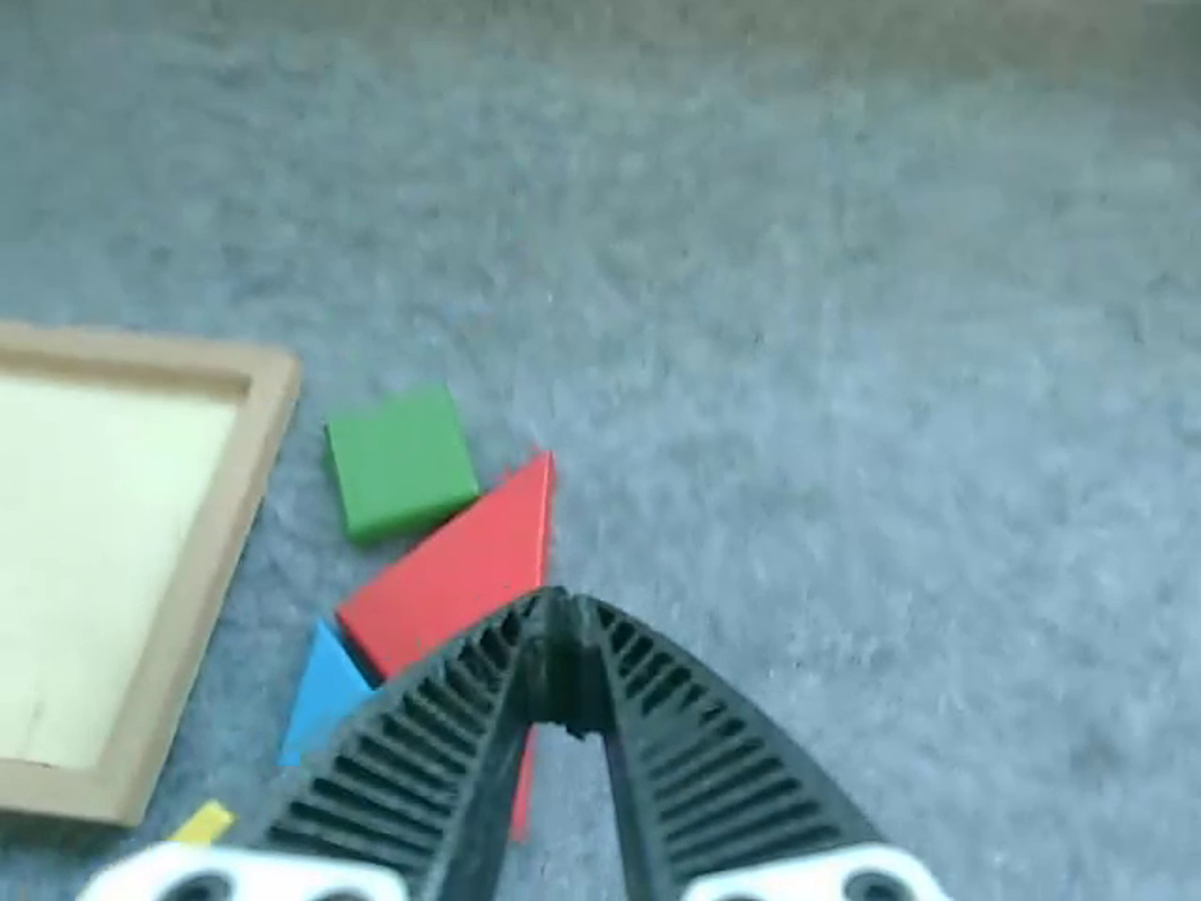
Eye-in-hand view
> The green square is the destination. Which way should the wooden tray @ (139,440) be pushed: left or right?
Right.
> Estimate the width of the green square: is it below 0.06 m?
Yes.
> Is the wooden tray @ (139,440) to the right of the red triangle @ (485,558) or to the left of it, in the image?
Left.
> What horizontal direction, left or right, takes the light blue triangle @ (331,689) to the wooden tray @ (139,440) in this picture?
Left.
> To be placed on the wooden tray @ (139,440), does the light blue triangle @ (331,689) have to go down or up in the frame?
Up.
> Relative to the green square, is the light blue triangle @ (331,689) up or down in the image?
Down.
